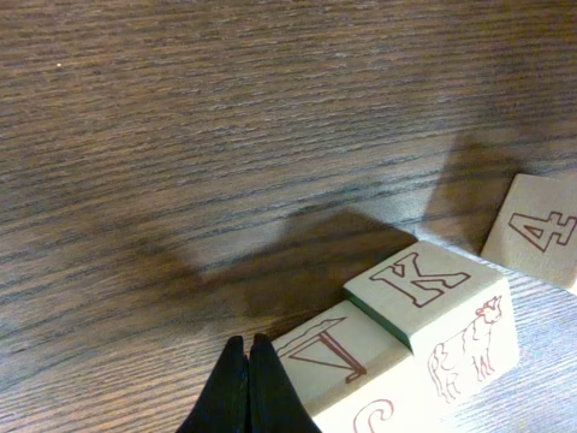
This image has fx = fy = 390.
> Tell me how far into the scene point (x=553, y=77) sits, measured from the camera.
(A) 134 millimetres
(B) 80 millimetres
(A) 134 millimetres
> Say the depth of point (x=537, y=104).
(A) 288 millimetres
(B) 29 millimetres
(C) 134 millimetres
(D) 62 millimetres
(C) 134 millimetres
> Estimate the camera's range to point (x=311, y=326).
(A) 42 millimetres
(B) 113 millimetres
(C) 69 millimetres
(B) 113 millimetres
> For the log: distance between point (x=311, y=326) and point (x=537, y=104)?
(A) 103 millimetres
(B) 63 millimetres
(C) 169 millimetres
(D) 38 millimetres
(A) 103 millimetres
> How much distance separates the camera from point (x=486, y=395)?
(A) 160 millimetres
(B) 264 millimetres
(A) 160 millimetres
